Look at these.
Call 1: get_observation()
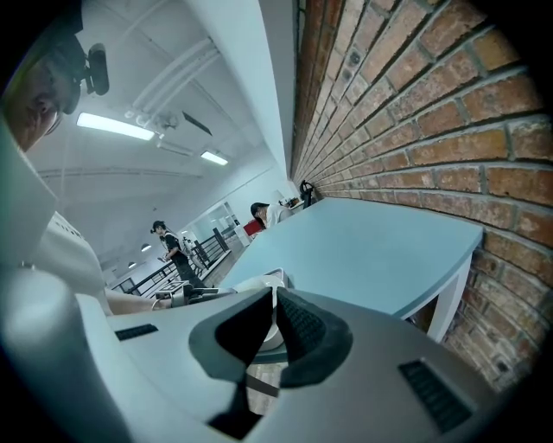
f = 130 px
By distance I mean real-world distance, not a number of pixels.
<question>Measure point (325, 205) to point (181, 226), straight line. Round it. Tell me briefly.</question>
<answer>Close to 5.9 m.</answer>
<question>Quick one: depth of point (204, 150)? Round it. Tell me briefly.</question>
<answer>Close to 2.6 m.</answer>
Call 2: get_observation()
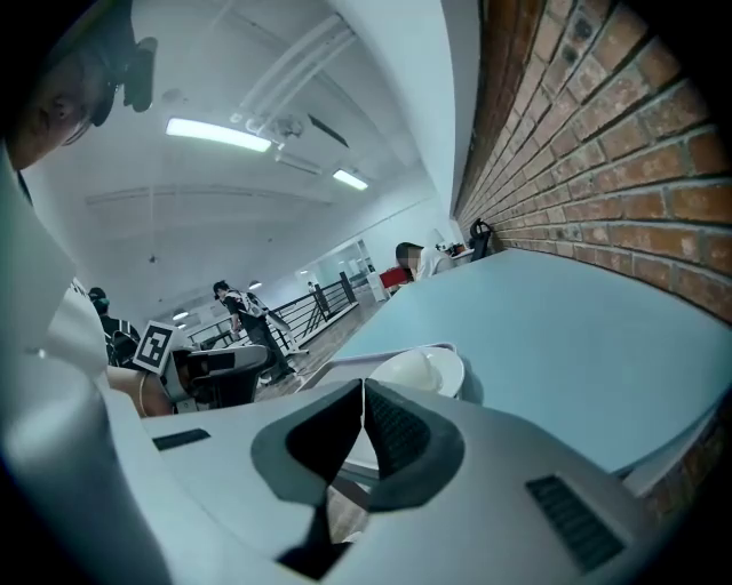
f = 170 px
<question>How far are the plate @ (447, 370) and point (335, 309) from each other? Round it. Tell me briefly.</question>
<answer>approx 5.0 m</answer>
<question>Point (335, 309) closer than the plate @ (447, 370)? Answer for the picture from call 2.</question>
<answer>No</answer>
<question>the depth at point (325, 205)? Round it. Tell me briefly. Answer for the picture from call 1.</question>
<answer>1.0 m.</answer>
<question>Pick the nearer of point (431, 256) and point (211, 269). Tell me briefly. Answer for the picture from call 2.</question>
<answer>Point (431, 256), it seems.</answer>
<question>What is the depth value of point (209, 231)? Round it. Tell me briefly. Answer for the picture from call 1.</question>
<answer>Depth: 5.1 m.</answer>
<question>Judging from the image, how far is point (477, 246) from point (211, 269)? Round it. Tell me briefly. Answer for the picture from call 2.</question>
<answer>Approximately 5.9 m.</answer>
